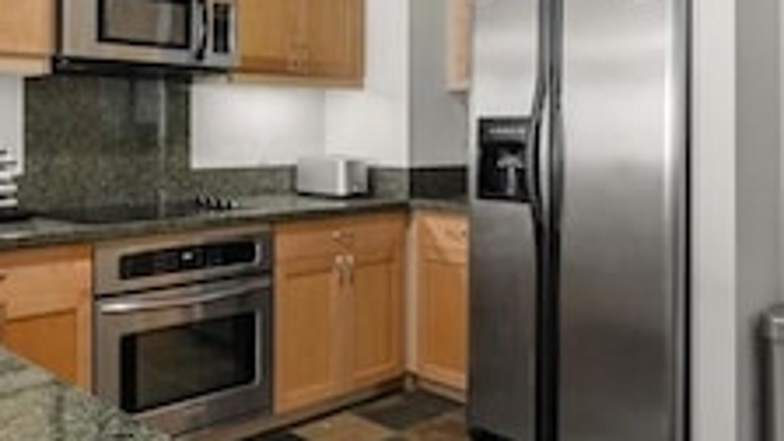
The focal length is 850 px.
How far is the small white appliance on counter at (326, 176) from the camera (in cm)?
380.9
